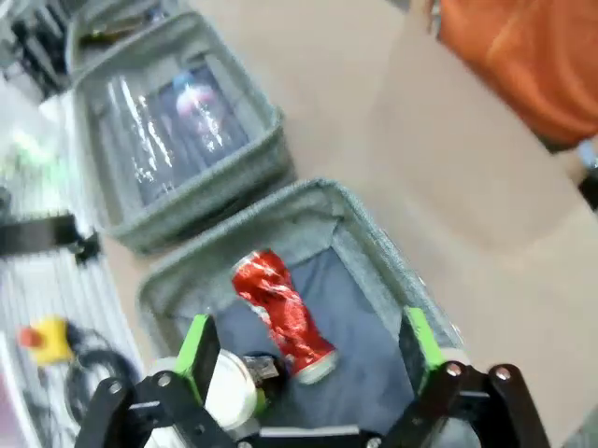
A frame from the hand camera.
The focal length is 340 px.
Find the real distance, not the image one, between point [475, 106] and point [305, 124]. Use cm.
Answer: They're about 24.6 cm apart.
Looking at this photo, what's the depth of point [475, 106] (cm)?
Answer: 41.6 cm, roughly.
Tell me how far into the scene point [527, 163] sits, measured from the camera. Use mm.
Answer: Its depth is about 375 mm.
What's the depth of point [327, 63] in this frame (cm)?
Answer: Depth: 46.5 cm.
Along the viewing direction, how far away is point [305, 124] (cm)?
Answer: About 42.5 cm.
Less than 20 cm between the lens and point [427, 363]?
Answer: Yep
